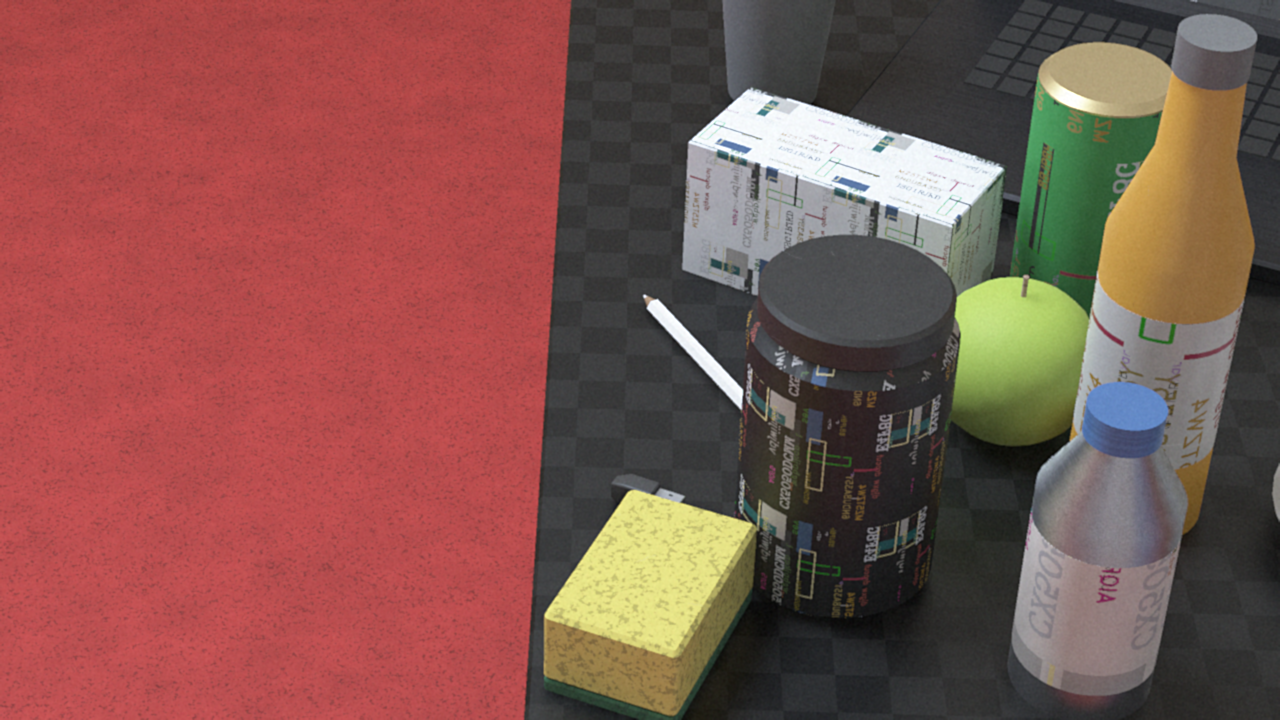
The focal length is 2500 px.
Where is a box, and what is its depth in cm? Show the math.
Pixel: (828, 187)
Endpoints: (687, 170), (993, 265)
Span in the image = √((993 − 687)² + (265 − 170)²) = 320 px
Actual span ≈ 15.4 cm
Depth = focal length × actual span / span in the image = 2500 × 15.4 / 320 = 120.3 cm
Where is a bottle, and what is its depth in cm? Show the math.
Pixel: (1099, 562)
Endpoints: (1027, 539), (1175, 564)
Span in the image = √((1175 − 1027)² + (564 − 539)²) = 150 px
Actual span ≈ 5.6 cm
Depth = focal length × actual span / span in the image = 2500 × 5.6 / 150 = 93.3 cm
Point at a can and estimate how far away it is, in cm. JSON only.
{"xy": [1084, 158], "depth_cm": 114.8}
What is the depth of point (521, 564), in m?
2.396
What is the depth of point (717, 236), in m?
1.209
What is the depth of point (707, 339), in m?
1.185
